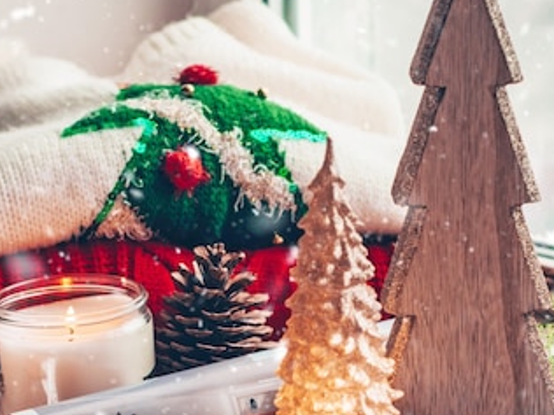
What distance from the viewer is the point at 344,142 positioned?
1.08m

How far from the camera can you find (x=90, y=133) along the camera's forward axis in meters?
1.02

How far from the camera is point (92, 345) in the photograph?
868 mm

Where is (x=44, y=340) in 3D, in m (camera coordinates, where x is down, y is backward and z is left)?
(0.10, -0.87, 0.17)

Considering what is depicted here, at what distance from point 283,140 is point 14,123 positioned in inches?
11.0

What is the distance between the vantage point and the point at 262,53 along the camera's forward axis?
4.34 ft

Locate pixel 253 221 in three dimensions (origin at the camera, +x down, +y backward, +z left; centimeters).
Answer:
(1, -103, 2)

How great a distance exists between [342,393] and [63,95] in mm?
504

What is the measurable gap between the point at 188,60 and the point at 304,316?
1.82 ft

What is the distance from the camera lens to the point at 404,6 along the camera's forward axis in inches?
55.9

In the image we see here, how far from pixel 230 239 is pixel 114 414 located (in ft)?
0.90

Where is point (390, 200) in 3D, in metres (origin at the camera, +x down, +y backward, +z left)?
(-0.01, -1.05, -0.10)

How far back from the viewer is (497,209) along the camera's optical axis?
79cm

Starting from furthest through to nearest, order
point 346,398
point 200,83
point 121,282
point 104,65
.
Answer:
point 104,65, point 200,83, point 121,282, point 346,398

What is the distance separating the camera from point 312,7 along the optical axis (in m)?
1.59

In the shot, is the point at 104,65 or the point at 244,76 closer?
the point at 244,76

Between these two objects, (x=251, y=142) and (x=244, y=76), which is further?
(x=244, y=76)

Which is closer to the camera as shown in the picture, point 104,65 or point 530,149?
point 530,149

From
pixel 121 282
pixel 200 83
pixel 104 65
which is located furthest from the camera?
pixel 104 65

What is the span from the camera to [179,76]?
3.85 feet

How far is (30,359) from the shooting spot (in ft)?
2.83

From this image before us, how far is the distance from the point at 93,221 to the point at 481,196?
37 centimetres

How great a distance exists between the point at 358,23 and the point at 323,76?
0.95ft
